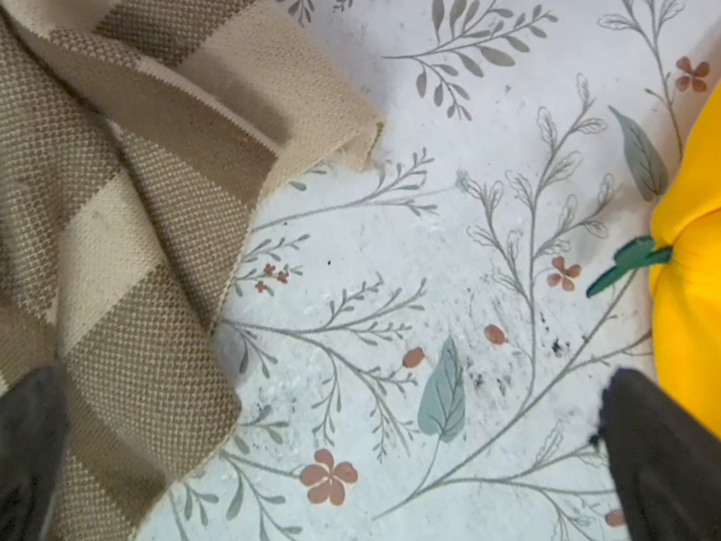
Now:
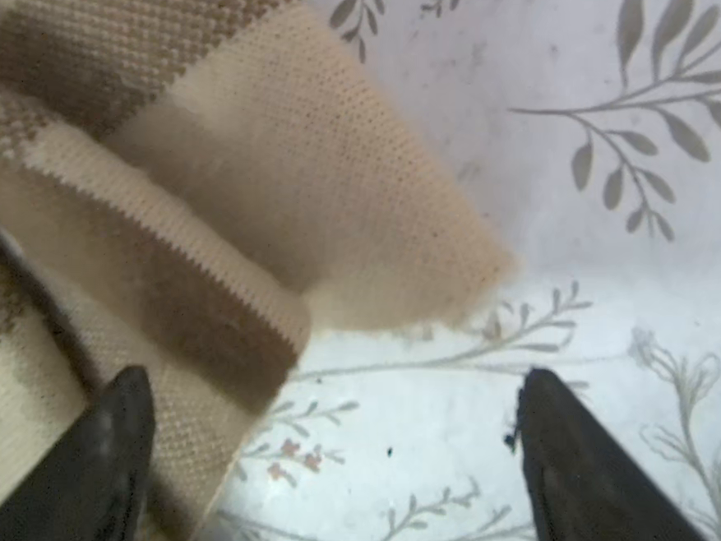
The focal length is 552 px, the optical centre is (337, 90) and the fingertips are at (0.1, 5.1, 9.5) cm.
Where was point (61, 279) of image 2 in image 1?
[145, 143]
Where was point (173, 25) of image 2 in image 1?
[207, 9]
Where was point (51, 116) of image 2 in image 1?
[142, 54]
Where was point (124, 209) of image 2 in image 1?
[187, 91]
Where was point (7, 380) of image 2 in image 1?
[116, 200]
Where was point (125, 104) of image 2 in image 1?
[177, 55]
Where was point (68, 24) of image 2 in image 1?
[147, 14]
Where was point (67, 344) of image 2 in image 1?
[141, 192]
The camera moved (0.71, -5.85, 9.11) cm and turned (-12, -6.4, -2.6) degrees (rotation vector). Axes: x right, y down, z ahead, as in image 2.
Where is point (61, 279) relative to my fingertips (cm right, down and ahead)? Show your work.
In image 1: (145, 143)
Lens distortion: small
Corrected for the turn = (145, 143) rotated by (12, 6.4, 2.6) degrees = (212, 20)
Shift in y = 20 - 279 = -259 px
Pixels from centre = 20 - 90 = -70 px
Depth = (focal length · move down - pixels from centre · move ahead) / shift = (552 · (-5.85) - (-70) · 9.11) / (-259) = (-3229.2 - (-637.7)) / (-259) = -2591.5 / (-259) = 10.0 cm
Right of the camera ≈ -5.0 cm
Down from the camera ≈ 3.2 cm
From the fingertips = (right, down, depth) - fingertips = (-5.0, 3.2, 10.0) - (0.1, 5.1, 9.5) = (-5.1, -1.9, 0.5) cm
Between the fingers? no
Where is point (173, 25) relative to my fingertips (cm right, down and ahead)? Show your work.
In image 1: (207, 9)
Lens distortion: small
Corrected for the turn = (207, 9) rotated by (12, 6.4, 2.6) degrees = (272, -117)
Shift in y = -117 - 25 = -142 px
Pixels from centre = -117 - 90 = -207 px
Depth = (focal length · move down - pixels from centre · move ahead) / shift = (552 · (-5.85) - (-207) · 9.11) / (-142) = (-3229.2 - (-1885.77)) / (-142) = -1343.43 / (-142) = 9.5 cm
Right of the camera = (x - centre x) · depth / focal length = (173 - 337) · 9.5 / 552 = -2.8 cm
Down from the camera = (y - centre y) · depth / focal length = (25 - 90) · 9.5 / 552 = -1.1 cm
From the fingertips = (right, down, depth) - fingertips = (-2.8, -1.1, 9.5) - (0.1, 5.1, 9.5) = (-2.9, -6.2, 0.0) cm
Between the fingers? no
